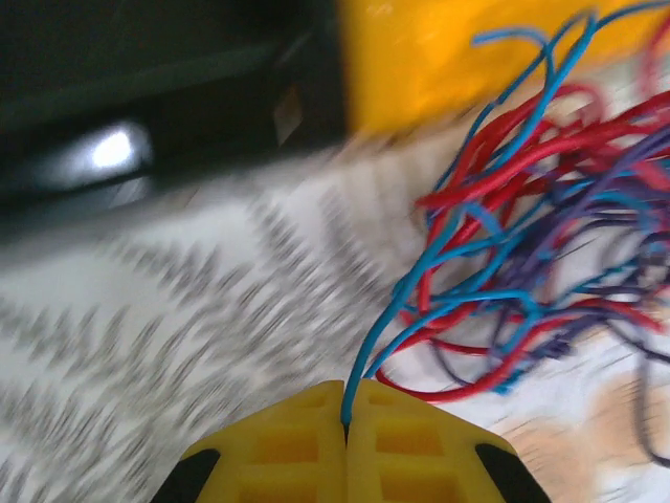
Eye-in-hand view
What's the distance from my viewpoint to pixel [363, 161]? Pixel [363, 161] sits about 0.130 metres away.
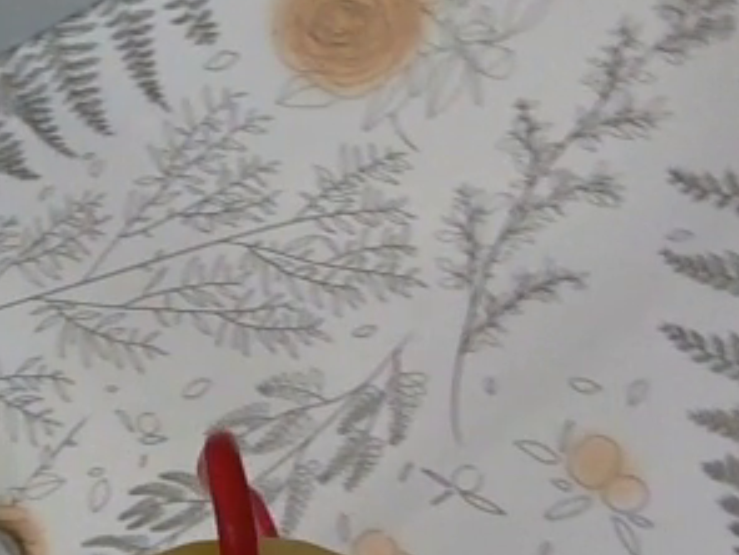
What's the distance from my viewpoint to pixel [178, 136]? Pixel [178, 136] sits about 0.266 metres away.
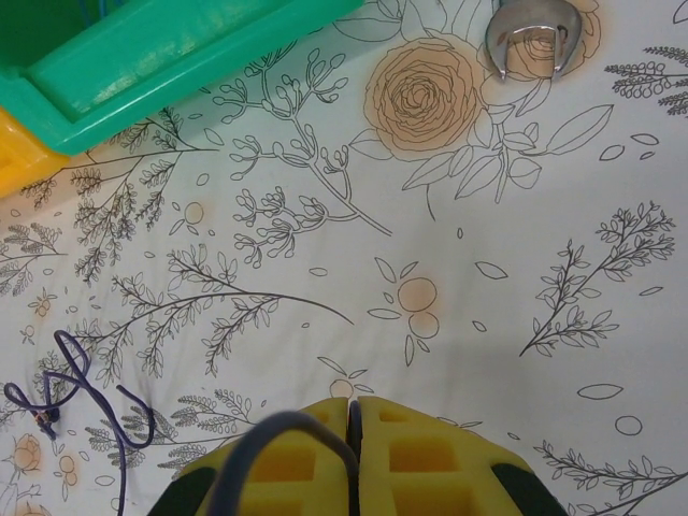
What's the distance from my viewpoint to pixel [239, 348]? Pixel [239, 348] sits about 0.159 metres away.
